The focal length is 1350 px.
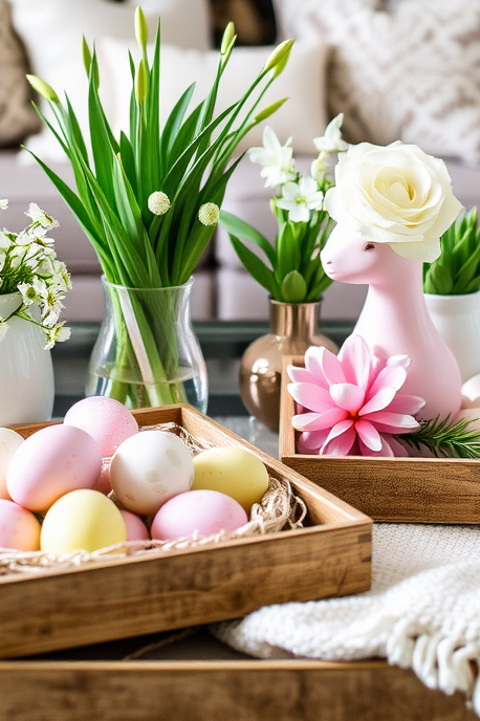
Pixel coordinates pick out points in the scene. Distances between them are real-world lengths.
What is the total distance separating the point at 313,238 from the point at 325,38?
1.40 meters

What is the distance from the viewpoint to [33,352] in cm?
119

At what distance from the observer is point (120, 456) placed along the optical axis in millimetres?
975

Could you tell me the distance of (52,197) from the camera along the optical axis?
7.83ft

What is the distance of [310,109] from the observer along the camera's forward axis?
2.54 meters

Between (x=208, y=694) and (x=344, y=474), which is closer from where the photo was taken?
(x=208, y=694)

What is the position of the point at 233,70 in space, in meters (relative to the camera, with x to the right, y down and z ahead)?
(-0.01, -0.54, 2.49)

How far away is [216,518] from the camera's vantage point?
0.93 meters

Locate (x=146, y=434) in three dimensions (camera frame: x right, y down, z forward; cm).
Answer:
(-7, 5, 99)

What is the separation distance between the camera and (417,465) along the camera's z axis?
1.09 m

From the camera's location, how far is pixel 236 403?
1564mm

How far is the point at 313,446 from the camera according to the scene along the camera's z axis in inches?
44.5

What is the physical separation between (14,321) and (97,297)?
120cm

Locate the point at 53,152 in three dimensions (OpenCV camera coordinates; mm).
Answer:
(-346, -386, 2478)

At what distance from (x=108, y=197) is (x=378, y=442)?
0.33 m

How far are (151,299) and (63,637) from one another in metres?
0.45

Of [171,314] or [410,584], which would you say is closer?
[410,584]

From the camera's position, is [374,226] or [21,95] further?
[21,95]

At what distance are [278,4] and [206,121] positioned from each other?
1.75 m

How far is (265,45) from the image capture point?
13.2 ft

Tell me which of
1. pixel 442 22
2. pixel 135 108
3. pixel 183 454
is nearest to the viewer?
pixel 183 454

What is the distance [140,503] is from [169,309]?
32cm

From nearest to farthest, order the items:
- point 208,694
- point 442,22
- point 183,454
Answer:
point 208,694 < point 183,454 < point 442,22
